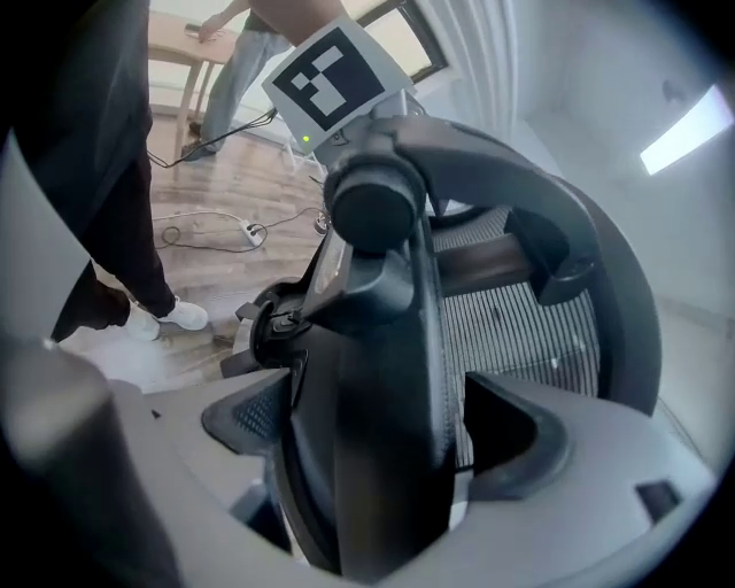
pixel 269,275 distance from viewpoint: 974 mm
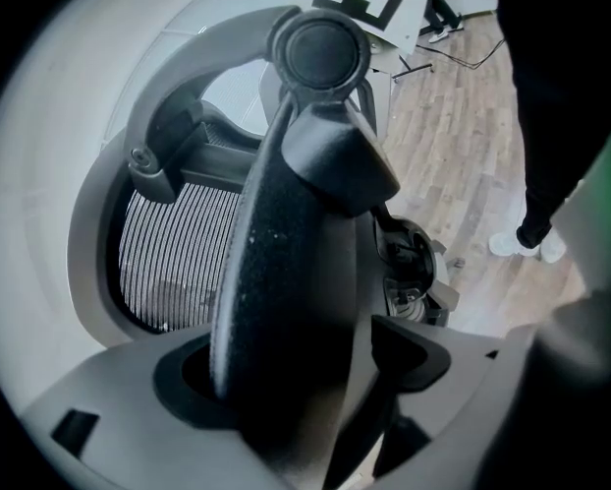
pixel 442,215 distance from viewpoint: 705 mm
